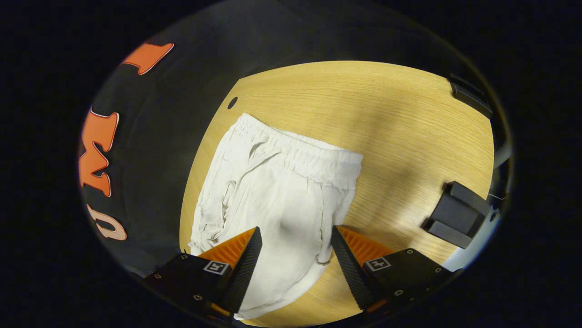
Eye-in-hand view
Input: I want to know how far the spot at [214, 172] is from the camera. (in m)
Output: 0.333 m
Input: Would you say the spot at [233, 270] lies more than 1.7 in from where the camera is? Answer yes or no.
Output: Yes
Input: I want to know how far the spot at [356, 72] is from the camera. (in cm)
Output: 17.8 cm
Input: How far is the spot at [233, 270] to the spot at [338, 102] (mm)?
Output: 245 mm
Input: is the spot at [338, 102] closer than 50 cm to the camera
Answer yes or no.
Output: Yes
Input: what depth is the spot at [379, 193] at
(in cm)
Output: 13.0 cm
